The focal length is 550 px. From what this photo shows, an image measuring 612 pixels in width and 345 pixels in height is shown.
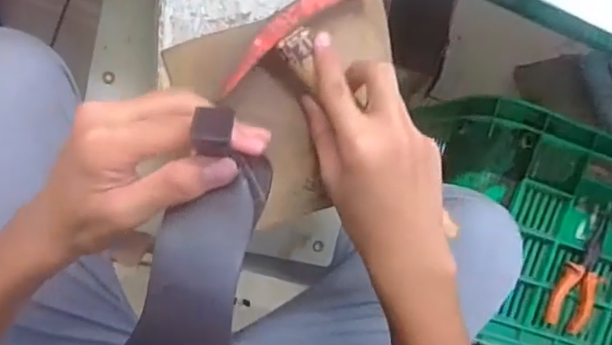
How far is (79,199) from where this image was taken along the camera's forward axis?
27.3 centimetres

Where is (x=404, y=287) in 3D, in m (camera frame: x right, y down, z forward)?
(0.065, 0.079, 0.389)

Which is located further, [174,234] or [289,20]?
[289,20]

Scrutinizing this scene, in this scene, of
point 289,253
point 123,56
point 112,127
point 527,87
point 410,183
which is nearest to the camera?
point 112,127

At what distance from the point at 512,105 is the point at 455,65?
28.75 inches

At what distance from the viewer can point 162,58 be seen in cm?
39.2

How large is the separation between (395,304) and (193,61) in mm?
224

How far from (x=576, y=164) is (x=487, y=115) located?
0.13m

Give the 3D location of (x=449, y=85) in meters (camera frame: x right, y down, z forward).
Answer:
(0.343, -0.212, 1.493)

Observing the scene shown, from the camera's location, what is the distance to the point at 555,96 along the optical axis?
1.34m

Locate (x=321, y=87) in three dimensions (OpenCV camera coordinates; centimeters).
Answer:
(0.8, -5.9, 39.7)

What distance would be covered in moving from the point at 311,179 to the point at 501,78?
44.12 inches

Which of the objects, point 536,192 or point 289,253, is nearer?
point 289,253

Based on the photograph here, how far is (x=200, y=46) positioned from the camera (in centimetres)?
40.1

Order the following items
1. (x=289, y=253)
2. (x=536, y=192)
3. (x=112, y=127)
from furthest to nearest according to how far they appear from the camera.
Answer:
1. (x=536, y=192)
2. (x=289, y=253)
3. (x=112, y=127)

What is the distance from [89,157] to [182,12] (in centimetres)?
17.1

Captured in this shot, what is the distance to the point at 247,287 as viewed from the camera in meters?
1.26

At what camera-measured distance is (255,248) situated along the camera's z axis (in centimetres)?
57.1

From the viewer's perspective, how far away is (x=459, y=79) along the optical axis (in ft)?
4.85

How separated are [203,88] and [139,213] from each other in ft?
0.51

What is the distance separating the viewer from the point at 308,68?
0.40m

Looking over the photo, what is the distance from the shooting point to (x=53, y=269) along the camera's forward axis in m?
0.30

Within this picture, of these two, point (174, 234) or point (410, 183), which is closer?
point (174, 234)
